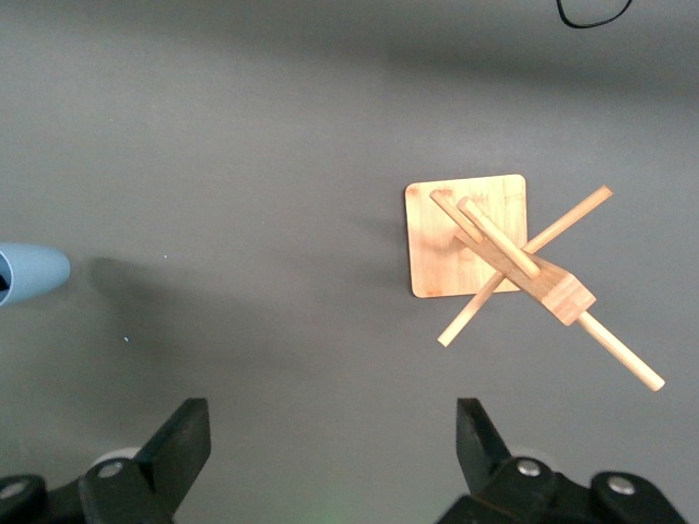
The direct distance between the cup at [27, 273] and pixel [272, 507] works out to 0.50 m.
Along the camera's viewing axis, the cup at [27, 273] is 0.55 m out.
Of pixel [272, 507] and pixel [533, 207], the one sitting further away is pixel [272, 507].
The estimated depth of pixel [446, 464] from the camera is 0.64 m.
Out of pixel [547, 288] and pixel [253, 437], closest to the camera is pixel [547, 288].
